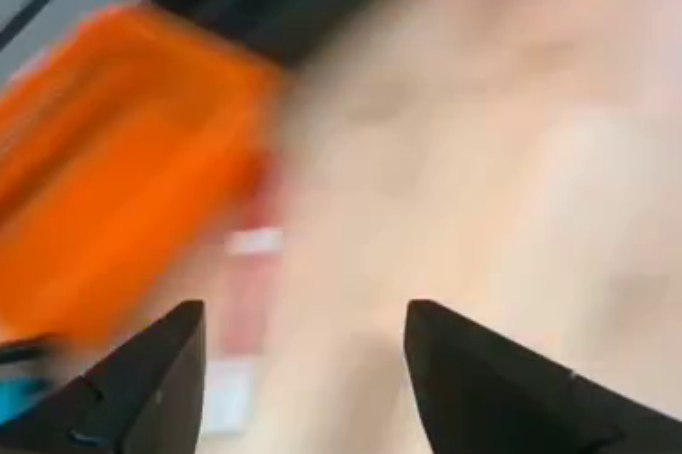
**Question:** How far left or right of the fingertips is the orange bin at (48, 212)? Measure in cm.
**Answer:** 12.0 to the left

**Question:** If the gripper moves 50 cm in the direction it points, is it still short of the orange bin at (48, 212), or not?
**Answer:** no

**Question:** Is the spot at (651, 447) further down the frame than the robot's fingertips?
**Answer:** yes

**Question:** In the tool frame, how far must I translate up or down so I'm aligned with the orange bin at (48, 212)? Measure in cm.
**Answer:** 4.2 down

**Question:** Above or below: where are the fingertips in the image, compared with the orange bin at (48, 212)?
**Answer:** below

